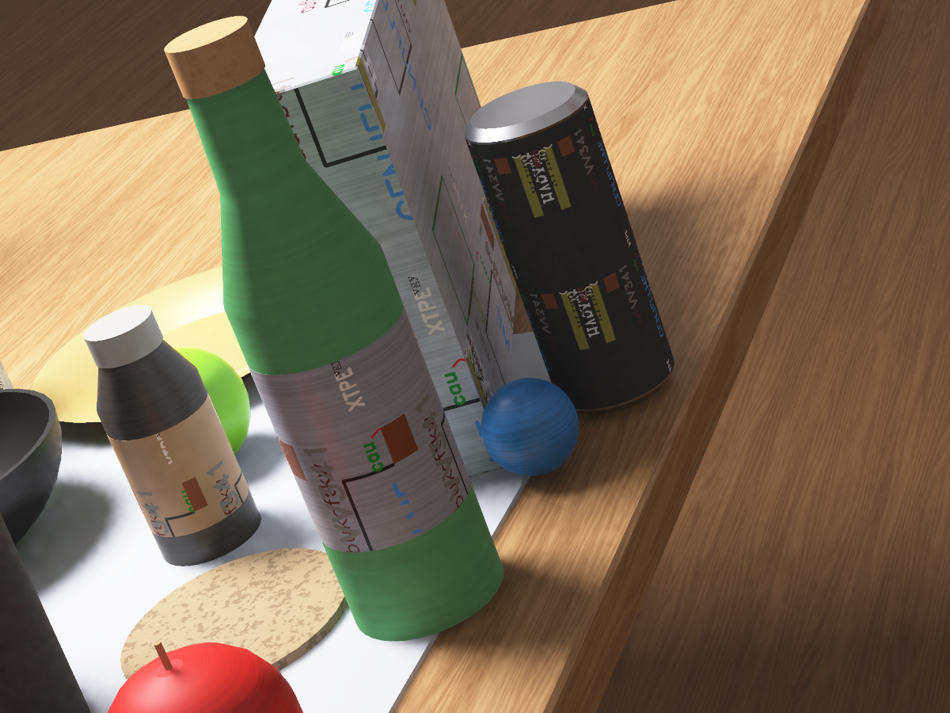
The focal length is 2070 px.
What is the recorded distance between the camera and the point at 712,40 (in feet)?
4.232

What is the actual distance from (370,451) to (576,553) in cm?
10.1

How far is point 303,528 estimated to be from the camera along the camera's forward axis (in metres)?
0.872

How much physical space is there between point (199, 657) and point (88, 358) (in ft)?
1.511

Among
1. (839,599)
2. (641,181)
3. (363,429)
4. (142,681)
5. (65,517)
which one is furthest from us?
(839,599)

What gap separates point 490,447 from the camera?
0.833m

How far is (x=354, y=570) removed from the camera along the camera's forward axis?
75.6 cm

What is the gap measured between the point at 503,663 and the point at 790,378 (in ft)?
5.226

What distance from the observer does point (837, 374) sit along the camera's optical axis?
2.259 metres

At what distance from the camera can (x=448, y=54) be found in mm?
1025

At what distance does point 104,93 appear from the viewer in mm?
4539

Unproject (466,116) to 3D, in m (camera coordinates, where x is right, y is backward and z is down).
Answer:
(-0.004, -1.027, -0.119)

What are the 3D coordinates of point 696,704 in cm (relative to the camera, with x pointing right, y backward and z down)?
(19.3, -180.2, 30.3)

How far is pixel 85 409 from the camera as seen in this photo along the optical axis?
1.040 meters

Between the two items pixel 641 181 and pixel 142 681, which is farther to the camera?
pixel 641 181

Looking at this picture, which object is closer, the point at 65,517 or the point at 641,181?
the point at 65,517

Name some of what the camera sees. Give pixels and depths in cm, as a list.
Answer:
- bottle (335, 358): 71.5 cm
- coaster (245, 609): 81.7 cm

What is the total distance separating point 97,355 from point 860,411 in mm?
1437
